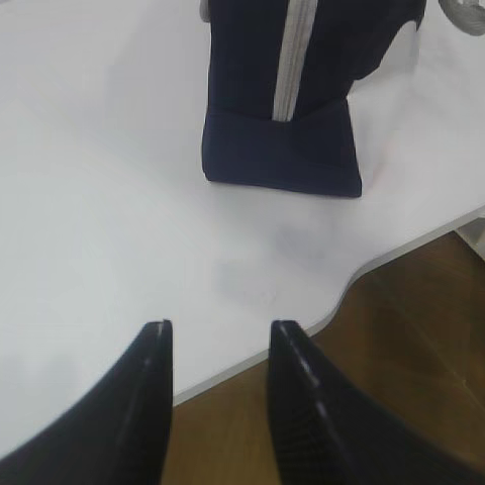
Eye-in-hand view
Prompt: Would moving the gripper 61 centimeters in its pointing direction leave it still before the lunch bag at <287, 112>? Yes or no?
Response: No.

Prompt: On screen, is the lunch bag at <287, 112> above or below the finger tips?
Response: Above.

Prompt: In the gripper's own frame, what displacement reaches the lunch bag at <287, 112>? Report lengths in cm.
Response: Right: 5.0 centimeters; up: 2.4 centimeters; forward: 26.0 centimeters.

